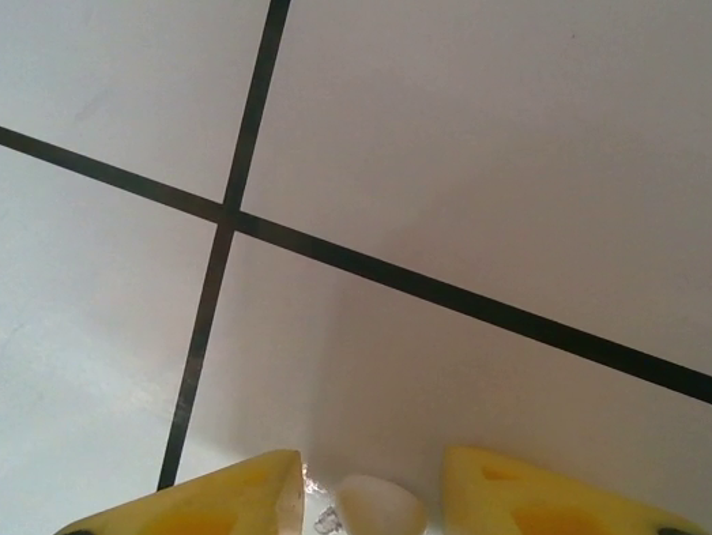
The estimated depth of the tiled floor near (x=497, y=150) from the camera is 9cm.
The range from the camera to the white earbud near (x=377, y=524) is 10cm.
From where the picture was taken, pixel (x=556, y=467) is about 9cm away.
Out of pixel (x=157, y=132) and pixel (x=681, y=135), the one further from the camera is pixel (x=157, y=132).
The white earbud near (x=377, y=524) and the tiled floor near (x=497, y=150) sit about 7cm from each other.
